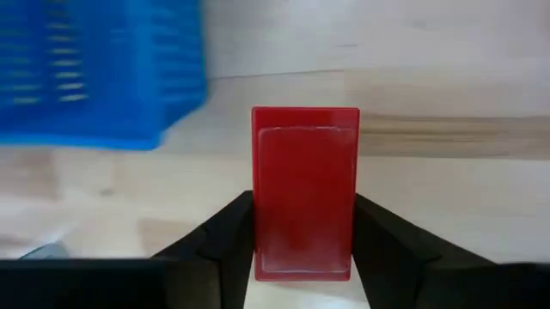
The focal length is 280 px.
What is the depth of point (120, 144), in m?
0.122
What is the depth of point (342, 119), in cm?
8.4
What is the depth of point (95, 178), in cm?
21.4
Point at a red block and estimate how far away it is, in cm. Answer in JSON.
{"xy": [304, 137], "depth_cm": 8.5}
